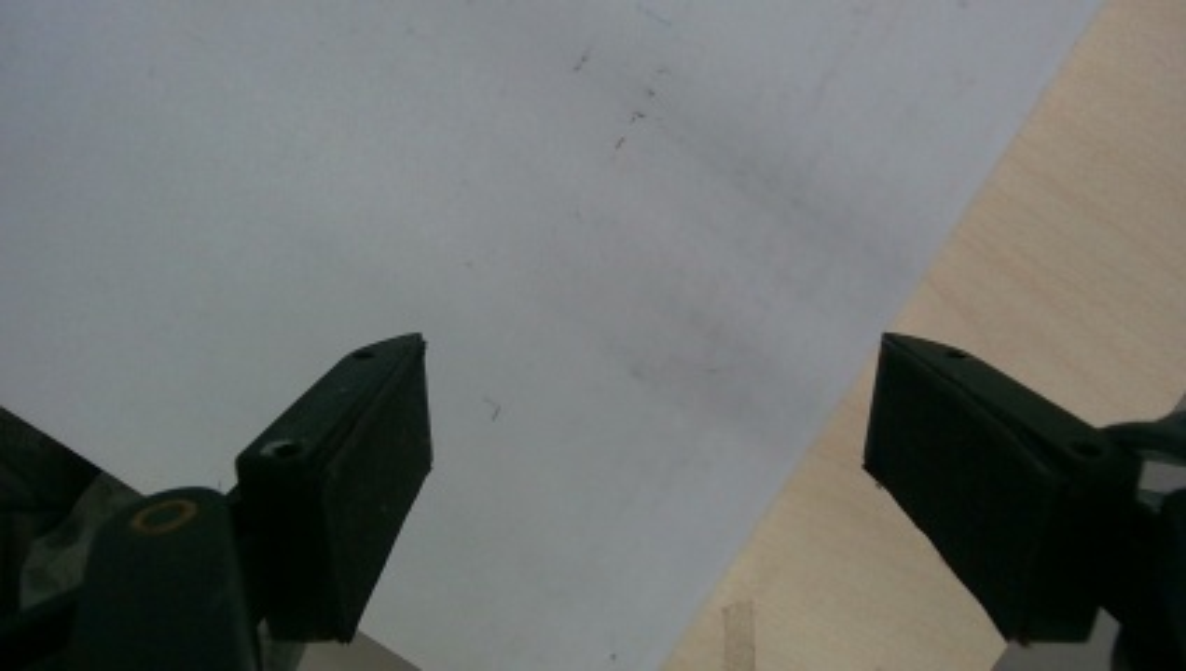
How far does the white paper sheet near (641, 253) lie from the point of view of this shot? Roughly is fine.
Around 216 mm

